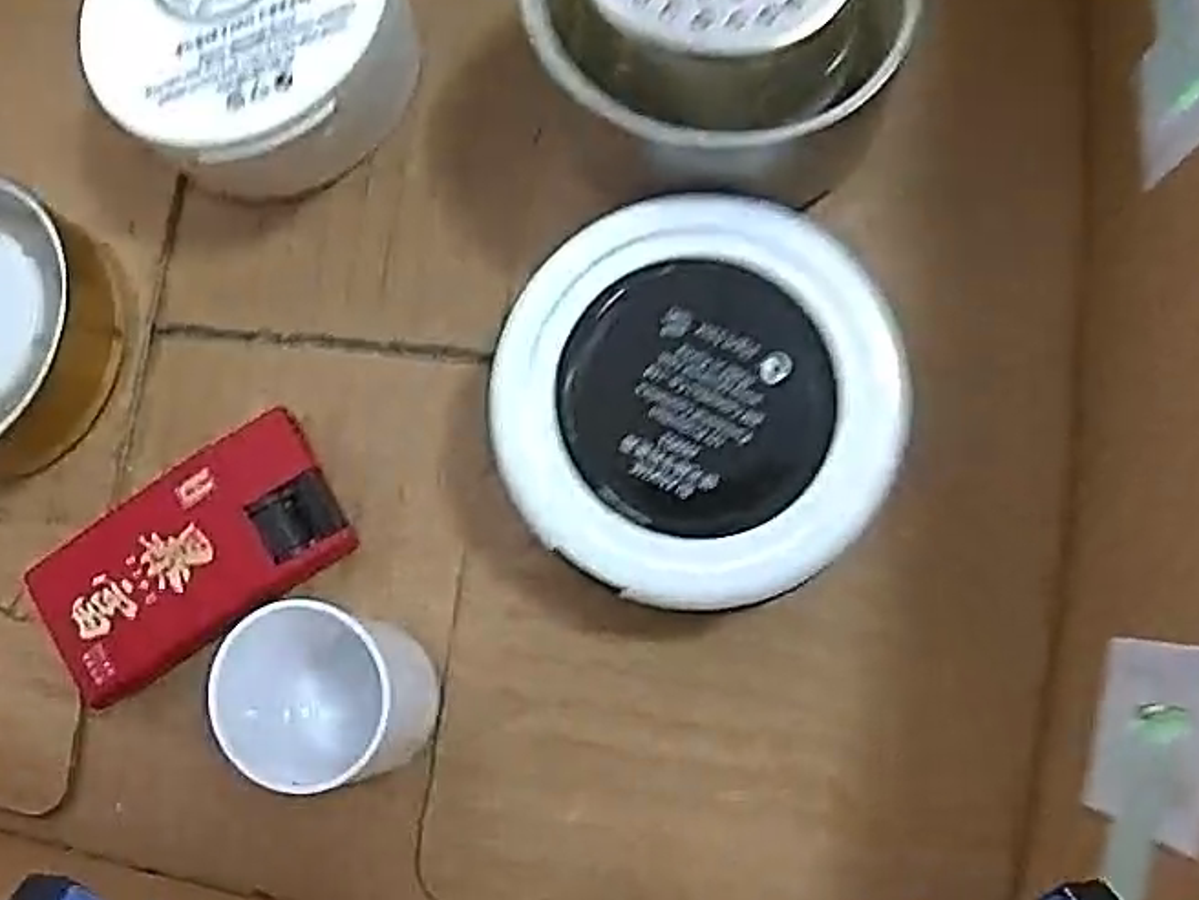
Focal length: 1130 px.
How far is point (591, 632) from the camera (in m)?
0.22
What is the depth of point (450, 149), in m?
0.23
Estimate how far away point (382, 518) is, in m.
0.23
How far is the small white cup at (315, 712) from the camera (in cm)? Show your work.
True span ≈ 3.3 cm
Edge pixels: (287, 794), (351, 613)
Span in pixels = √((351 - 287)² + (794 - 613)²) = 192 px
Distance = focal length · true span / span in pixels = 1130 · 3.3 / 192 = 19.4 cm
